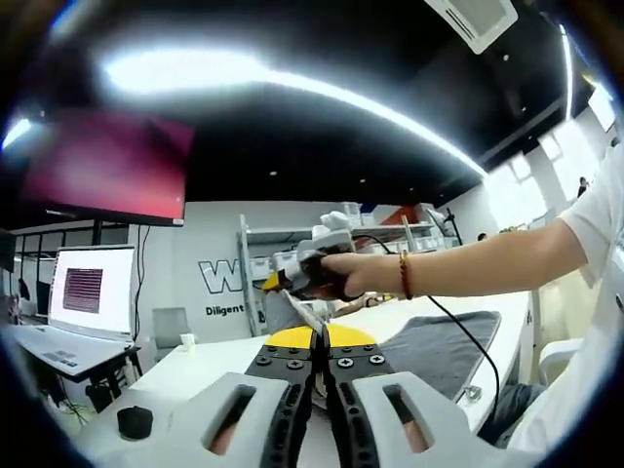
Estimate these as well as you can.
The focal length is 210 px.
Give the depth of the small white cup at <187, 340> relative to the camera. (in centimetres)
73.2
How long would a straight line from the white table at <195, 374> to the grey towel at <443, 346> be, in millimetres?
657
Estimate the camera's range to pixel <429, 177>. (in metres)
3.937
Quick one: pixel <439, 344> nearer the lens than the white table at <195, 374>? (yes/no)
yes
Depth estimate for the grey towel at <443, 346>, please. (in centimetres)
34.0
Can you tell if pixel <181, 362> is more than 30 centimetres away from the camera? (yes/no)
yes
